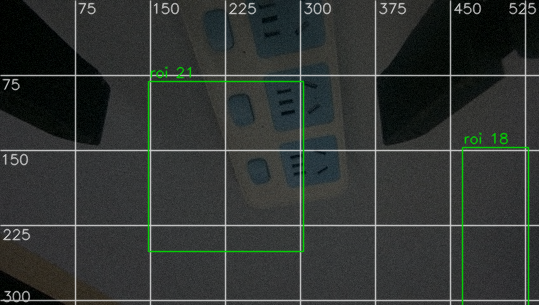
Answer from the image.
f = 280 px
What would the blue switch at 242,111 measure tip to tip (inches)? 0.7
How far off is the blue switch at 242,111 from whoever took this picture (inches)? 5.9
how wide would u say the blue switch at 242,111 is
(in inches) 0.4
